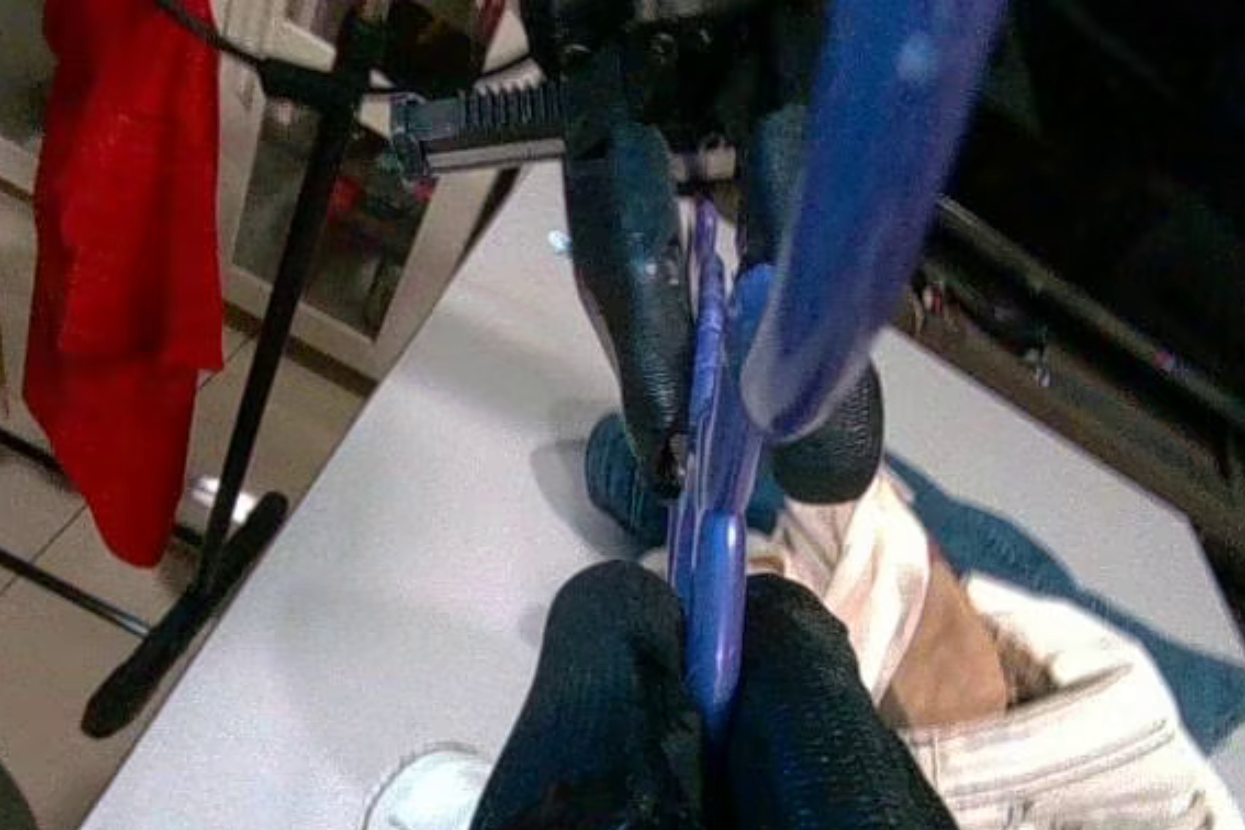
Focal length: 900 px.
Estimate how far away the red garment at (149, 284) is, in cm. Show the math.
Physical size ≈ 15.3 cm
Edges: (33, 278), (221, 288)
Size in the image = √((221 - 33)² + (288 - 278)²) = 188 px
Depth = focal length · physical size / size in the image = 900 · 15.3 / 188 = 73.2 cm
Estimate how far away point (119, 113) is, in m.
0.64
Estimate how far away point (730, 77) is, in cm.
16.2
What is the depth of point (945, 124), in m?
0.05
